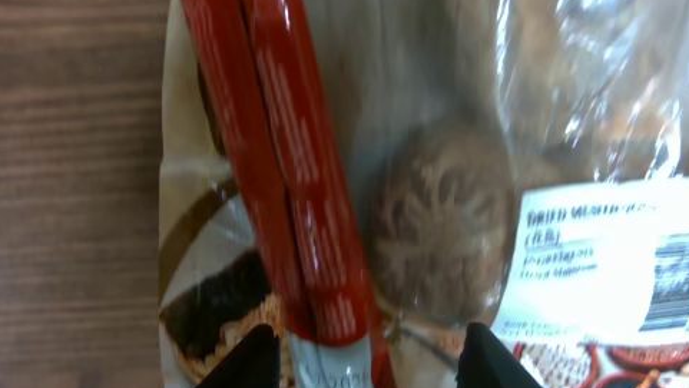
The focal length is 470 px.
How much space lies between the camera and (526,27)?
0.252ft

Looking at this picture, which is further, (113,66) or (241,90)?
(113,66)

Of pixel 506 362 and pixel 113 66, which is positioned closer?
pixel 506 362

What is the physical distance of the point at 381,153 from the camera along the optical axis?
0.089 meters

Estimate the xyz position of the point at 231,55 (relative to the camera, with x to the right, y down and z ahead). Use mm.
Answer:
(-20, -25, 83)

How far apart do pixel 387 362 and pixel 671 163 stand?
0.218 ft

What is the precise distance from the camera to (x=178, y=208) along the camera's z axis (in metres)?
0.109

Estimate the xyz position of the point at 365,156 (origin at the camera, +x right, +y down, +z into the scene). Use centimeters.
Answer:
(0.4, -0.7, 9.0)

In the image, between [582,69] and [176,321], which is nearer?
[582,69]

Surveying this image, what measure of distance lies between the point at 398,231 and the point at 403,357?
0.086 ft

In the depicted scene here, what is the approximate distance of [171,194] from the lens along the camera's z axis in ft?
0.360

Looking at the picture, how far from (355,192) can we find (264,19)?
0.117 ft

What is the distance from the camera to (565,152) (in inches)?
3.21

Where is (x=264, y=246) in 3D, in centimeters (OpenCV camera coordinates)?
(-1.6, 1.0, 9.2)

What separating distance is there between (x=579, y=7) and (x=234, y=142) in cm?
6.5

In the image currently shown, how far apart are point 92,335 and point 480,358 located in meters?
0.115

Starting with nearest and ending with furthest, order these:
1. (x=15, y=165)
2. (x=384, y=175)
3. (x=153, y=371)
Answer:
(x=384, y=175), (x=15, y=165), (x=153, y=371)

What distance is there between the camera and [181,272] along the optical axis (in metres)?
0.108

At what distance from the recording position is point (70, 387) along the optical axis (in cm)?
14.4

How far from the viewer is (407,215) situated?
87 millimetres

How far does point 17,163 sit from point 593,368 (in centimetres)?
14.1

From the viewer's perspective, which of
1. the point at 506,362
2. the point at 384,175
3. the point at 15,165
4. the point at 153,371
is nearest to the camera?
the point at 506,362

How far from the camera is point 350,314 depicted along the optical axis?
0.089 meters
